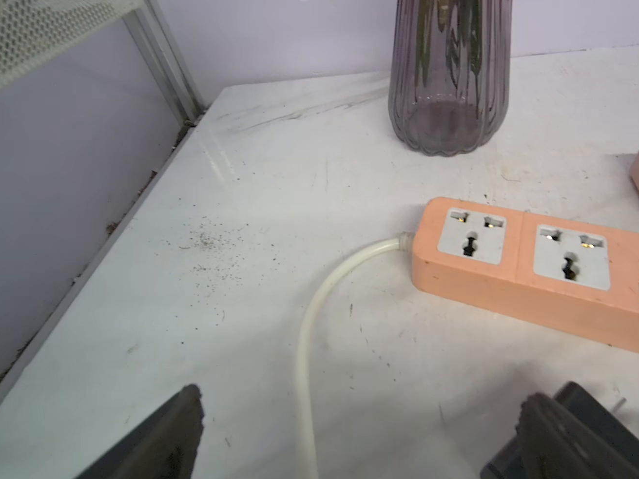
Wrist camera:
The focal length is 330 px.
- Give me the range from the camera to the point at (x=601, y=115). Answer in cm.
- 25.5 centimeters.
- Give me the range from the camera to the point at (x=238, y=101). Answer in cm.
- 41.7 centimeters.
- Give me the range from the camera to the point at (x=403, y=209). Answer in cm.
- 24.2 centimeters.
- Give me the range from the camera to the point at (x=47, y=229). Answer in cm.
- 32.1 centimeters.
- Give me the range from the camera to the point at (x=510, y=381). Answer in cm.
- 15.5 centimeters.
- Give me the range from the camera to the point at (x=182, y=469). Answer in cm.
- 9.3 centimeters.
